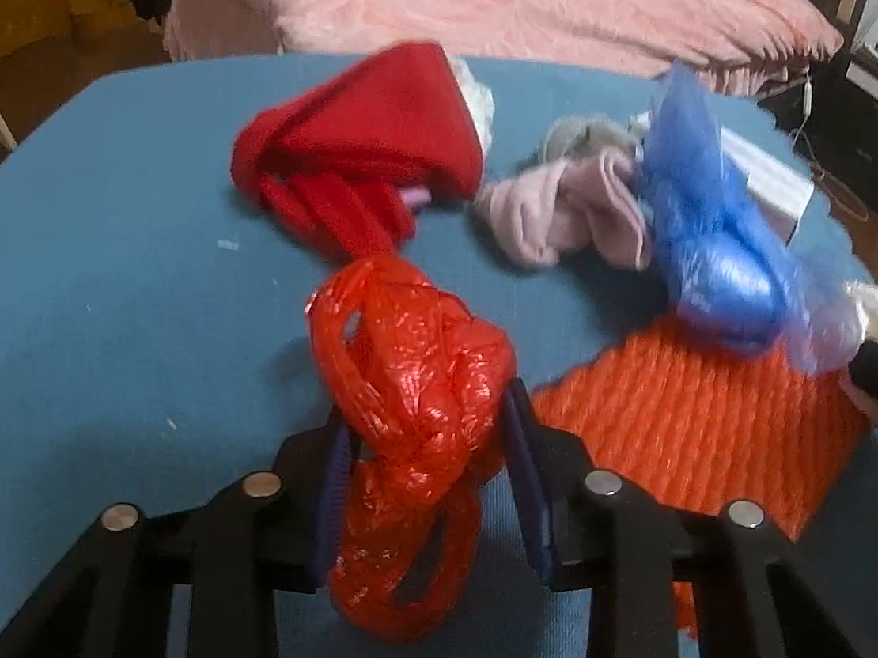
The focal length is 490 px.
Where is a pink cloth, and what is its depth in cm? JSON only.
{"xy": [558, 212], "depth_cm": 17.7}
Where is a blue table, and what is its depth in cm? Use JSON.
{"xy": [75, 323], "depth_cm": 15.8}
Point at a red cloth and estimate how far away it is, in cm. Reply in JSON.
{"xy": [360, 149], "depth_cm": 18.3}
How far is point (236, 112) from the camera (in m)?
0.278
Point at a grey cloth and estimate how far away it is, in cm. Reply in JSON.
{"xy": [577, 137], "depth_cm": 20.1}
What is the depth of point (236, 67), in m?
0.332
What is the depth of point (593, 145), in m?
0.194
